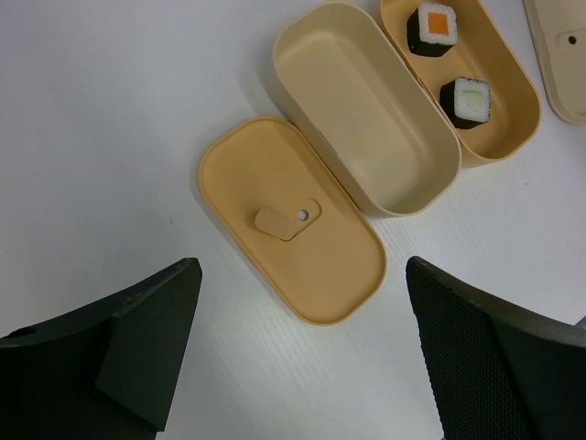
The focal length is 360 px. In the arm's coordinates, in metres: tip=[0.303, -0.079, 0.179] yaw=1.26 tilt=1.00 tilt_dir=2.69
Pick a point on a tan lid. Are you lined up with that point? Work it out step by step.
Tan lid: pixel (291, 220)
Going straight down, the gripper lands at: (263, 264)
Gap right in the picture ~ 0.024 m
Gap up in the picture ~ 0.038 m
Picture right, in the arm's axes = (cos(yaw), sin(yaw)) = (cos(1.26), sin(1.26)) = (0.306, 0.952)
Picture up, in the arm's axes = (-sin(yaw), cos(yaw)) = (-0.952, 0.306)
Move = gap right * picture right + gap up * picture up = 0.024 * (0.306, 0.952) + 0.038 * (-0.952, 0.306) = (-0.029, 0.034) m
Goal = tip + move = (0.303, -0.079) + (-0.029, 0.034) = (0.274, -0.045) m
Length of the move = sqrt((-0.029)**2 + 0.034**2) = 0.045 m
Lined up (within 0.02 m)? 0.045 >= 0.02, so no
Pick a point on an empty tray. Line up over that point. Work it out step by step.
Empty tray: pixel (366, 119)
Going straight down, the gripper lands at: (263, 264)
Gap right in the picture ~ 0.095 m
Gap up in the picture ~ 0.136 m
Picture right, in the arm's axes = (cos(yaw), sin(yaw)) = (cos(1.26), sin(1.26)) = (0.306, 0.952)
Picture up, in the arm's axes = (-sin(yaw), cos(yaw)) = (-0.952, 0.306)
Move = gap right * picture right + gap up * picture up = 0.095 * (0.306, 0.952) + 0.136 * (-0.952, 0.306) = (-0.100, 0.132) m
Goal = tip + move = (0.303, -0.079) + (-0.100, 0.132) = (0.203, 0.053) m
Length of the move = sqrt((-0.100)**2 + 0.132**2) = 0.166 m
Lined up before the move (within 0.02 m)? 0.166 >= 0.02, so no
